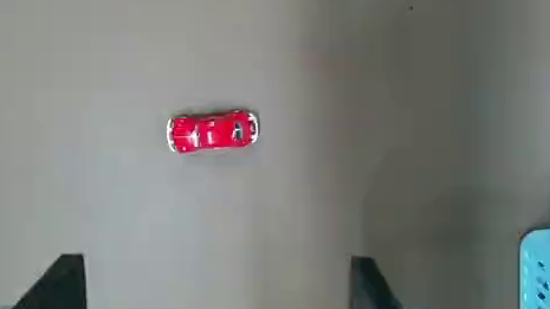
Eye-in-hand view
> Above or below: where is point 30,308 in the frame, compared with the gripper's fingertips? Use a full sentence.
Point 30,308 appears below the gripper's fingertips in the frame.
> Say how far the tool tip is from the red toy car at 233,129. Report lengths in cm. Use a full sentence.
Distance from the claw tips to the red toy car at 233,129 is estimated at 42.5 centimeters.
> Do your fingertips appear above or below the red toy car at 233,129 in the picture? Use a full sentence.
The fingertips appear below the red toy car at 233,129 in the picture.
